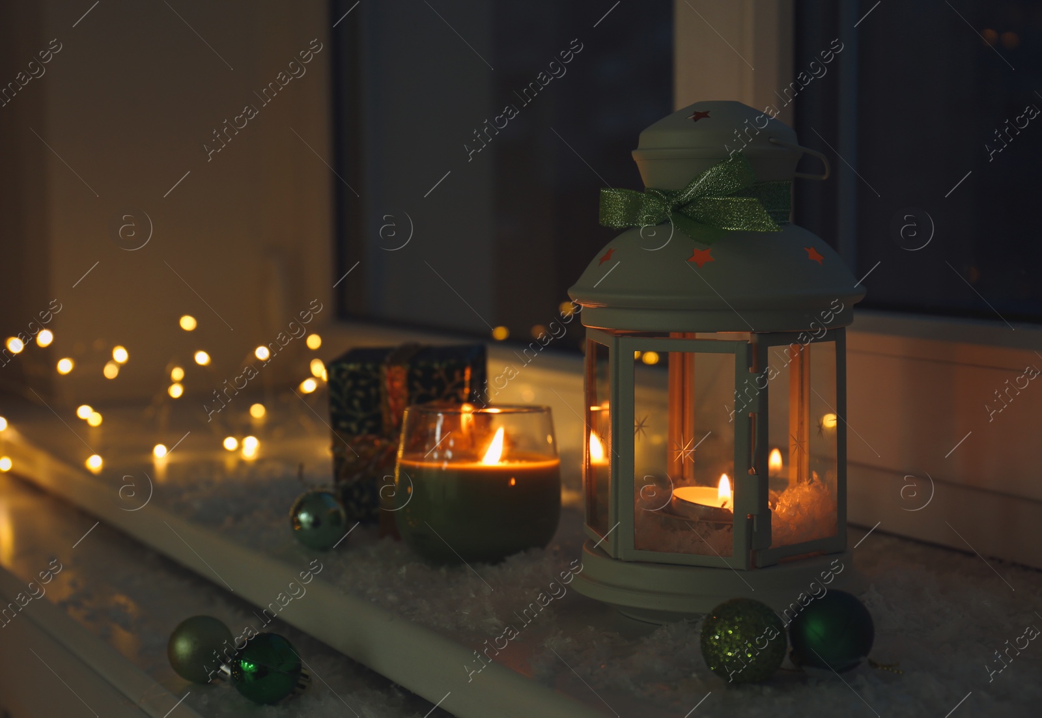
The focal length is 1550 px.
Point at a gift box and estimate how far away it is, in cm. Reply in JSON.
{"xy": [385, 407], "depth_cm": 97.6}
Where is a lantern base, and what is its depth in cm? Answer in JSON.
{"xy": [710, 584], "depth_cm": 72.7}
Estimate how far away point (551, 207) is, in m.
1.301
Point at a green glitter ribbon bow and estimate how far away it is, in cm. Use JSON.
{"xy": [704, 202], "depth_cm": 72.3}
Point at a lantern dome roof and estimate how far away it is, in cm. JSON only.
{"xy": [714, 254], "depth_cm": 72.1}
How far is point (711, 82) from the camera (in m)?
1.004
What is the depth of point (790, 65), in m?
0.973
